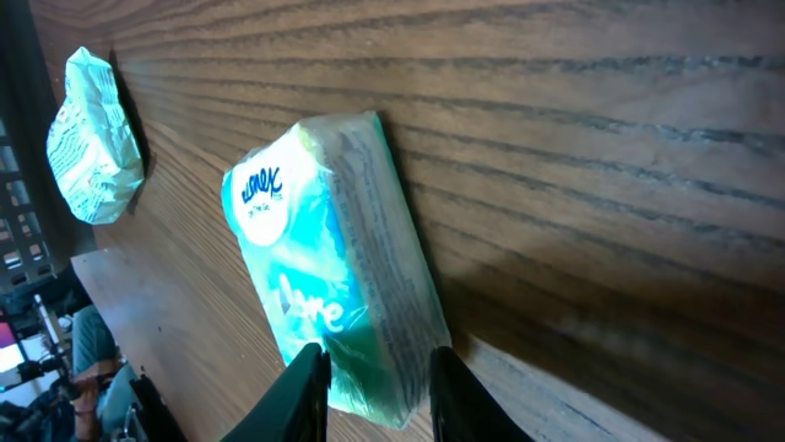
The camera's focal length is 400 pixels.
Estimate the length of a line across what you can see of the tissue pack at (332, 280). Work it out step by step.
Real span: about 4.8 cm
Edges: (263, 304), (423, 250)
Apparent span = sqrt((423 - 263)^2 + (304 - 250)^2) = 169 px
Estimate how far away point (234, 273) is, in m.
0.20
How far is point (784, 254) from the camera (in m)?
0.06
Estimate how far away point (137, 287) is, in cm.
38.4
